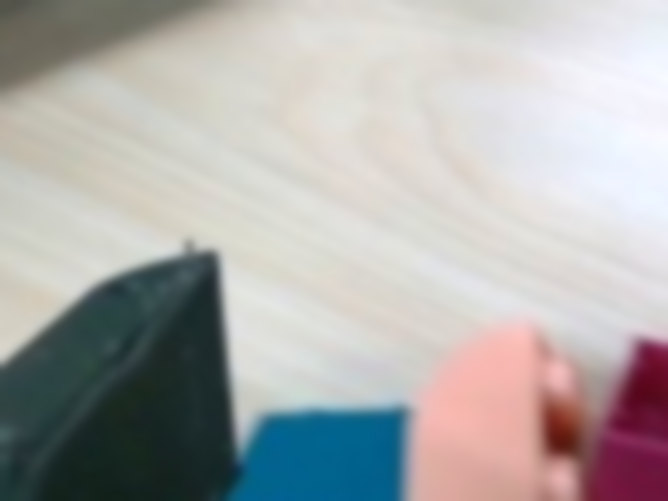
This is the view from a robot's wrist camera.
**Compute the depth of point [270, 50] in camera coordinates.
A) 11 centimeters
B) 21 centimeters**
B

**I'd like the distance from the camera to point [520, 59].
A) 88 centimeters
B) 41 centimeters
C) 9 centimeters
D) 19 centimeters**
D

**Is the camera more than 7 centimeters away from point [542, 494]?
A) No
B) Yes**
B

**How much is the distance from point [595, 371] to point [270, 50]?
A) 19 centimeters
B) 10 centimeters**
B

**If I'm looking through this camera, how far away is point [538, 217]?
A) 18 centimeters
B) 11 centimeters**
A

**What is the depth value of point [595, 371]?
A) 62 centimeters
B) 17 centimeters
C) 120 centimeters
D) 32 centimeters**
B

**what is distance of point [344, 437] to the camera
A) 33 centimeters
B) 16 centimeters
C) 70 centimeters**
B

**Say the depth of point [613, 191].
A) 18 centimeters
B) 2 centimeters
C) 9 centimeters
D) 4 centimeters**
A

